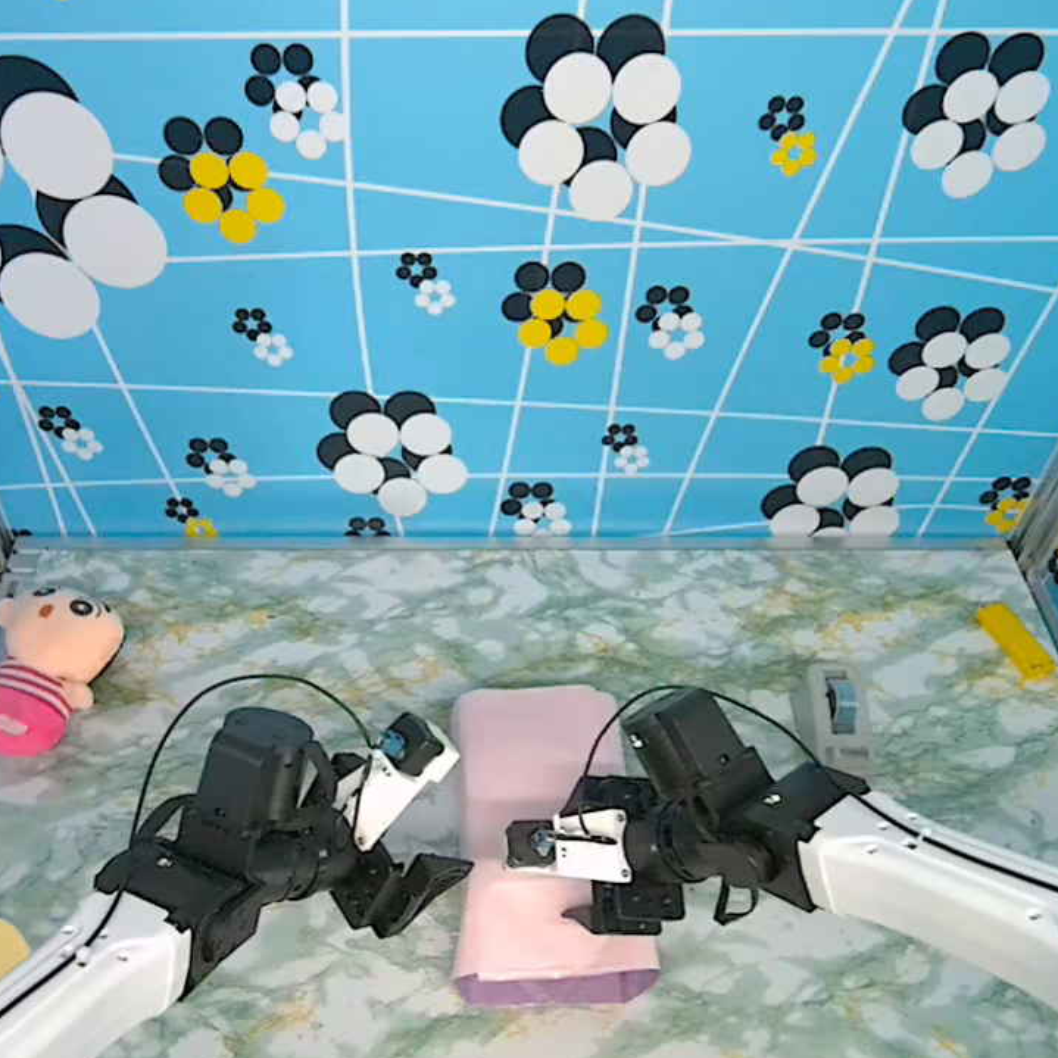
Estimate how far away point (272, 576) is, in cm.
120.5
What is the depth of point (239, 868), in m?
0.655
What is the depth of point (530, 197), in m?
0.967
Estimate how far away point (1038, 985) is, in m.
0.516
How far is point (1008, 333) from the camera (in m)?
1.060
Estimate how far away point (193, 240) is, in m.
0.991
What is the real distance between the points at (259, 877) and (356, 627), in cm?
53.2
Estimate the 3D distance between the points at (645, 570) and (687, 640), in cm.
10.9
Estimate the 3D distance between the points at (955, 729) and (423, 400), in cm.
63.0
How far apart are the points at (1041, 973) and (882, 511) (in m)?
0.816
